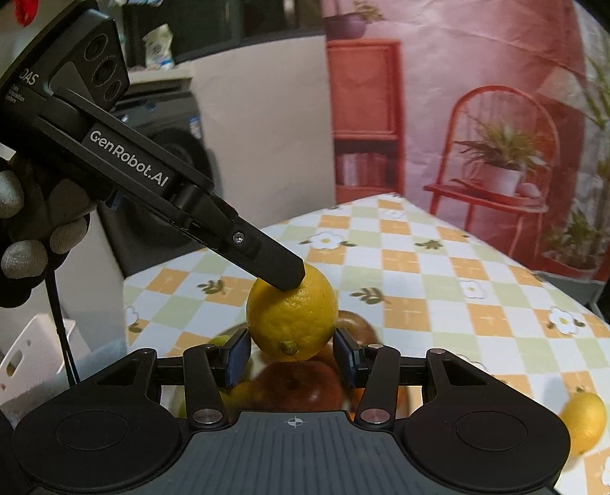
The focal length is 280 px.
(1) Estimate how far from the lens the surface at x=411, y=370 is.
(1) 1.9 cm
(2) 4.0 cm
(3) 8.5 cm
Solution: 3
(2) Give me the depth of the surface at x=425, y=179.
(1) 34.7 cm
(2) 74.4 cm
(3) 16.2 cm
(4) 7.6 cm
Solution: 2
(3) Is the surface at x=173, y=300 or is the surface at x=153, y=182 the farther one from the camera?
(1) the surface at x=173, y=300
(2) the surface at x=153, y=182
Solution: 1
(4) I want to know how far the surface at x=230, y=165 is from the surface at x=173, y=300.
(1) 55.2 cm
(2) 101.4 cm
Solution: 2
(5) Figure out the depth difference between the surface at x=230, y=165 and the closer surface at x=235, y=446
(1) 78.6 cm
(2) 52.6 cm
(3) 175.8 cm
(4) 117.5 cm
Solution: 4
(6) What's the range from the camera to the surface at x=276, y=28?
(1) 315.5 cm
(2) 91.9 cm
(3) 584.5 cm
(4) 170.3 cm
Solution: 2
(7) Judging from the image, how far is the surface at x=235, y=446 from the surface at x=411, y=370?
(1) 12.6 cm
(2) 3.1 cm
(3) 1.6 cm
(4) 6.3 cm
Solution: 4
